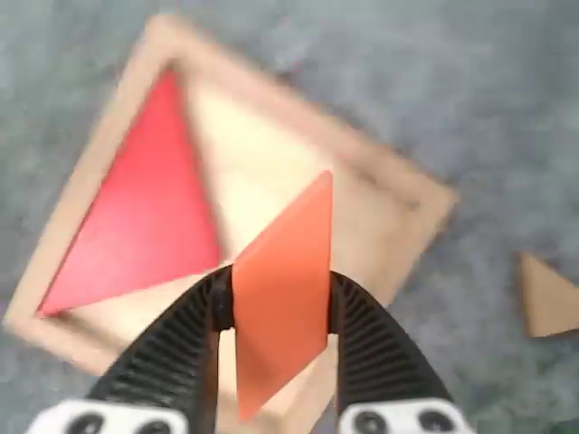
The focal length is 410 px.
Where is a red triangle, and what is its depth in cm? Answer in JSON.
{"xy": [144, 207], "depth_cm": 15.2}
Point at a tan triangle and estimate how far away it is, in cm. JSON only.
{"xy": [546, 295], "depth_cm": 15.6}
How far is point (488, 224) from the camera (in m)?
0.160
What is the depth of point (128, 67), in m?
0.146
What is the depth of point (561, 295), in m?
0.156
